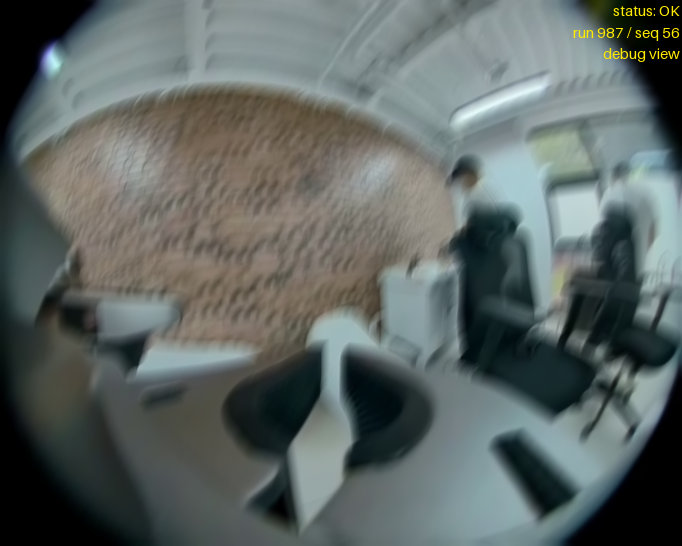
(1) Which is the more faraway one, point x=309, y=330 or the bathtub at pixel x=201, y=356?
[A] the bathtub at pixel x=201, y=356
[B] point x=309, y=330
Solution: [B] point x=309, y=330
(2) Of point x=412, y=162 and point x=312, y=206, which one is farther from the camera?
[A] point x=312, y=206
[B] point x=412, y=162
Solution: [B] point x=412, y=162
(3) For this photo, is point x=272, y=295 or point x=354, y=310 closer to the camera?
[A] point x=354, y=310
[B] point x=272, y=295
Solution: [B] point x=272, y=295
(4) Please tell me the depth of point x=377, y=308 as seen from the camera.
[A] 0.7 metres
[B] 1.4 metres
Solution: [B] 1.4 metres
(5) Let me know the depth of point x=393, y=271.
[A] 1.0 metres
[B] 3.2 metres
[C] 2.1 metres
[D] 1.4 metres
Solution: [D] 1.4 metres
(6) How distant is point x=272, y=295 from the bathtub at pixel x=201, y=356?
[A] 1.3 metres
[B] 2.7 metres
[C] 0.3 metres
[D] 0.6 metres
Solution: [D] 0.6 metres
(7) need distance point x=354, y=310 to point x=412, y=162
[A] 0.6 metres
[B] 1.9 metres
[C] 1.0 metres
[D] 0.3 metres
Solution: [B] 1.9 metres
